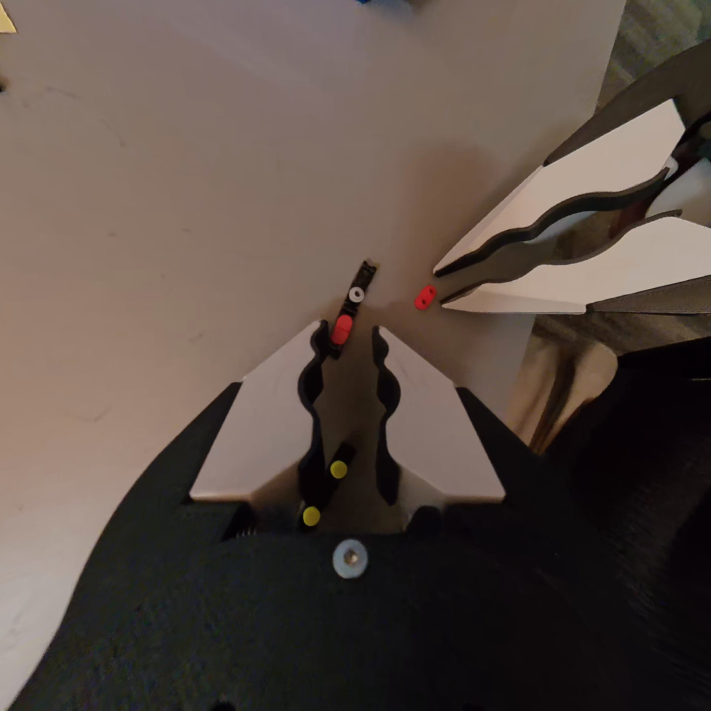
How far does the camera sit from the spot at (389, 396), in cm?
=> It's roughly 10.6 centimeters from the lens.
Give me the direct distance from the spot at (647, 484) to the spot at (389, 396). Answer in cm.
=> It comes to 18.4 centimeters.
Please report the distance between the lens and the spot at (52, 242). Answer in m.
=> 0.124 meters.
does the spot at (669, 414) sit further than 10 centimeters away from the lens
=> Yes
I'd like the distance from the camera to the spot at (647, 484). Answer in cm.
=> Approximately 17.5 centimeters.
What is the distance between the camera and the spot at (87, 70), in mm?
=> Looks like 131 millimeters.
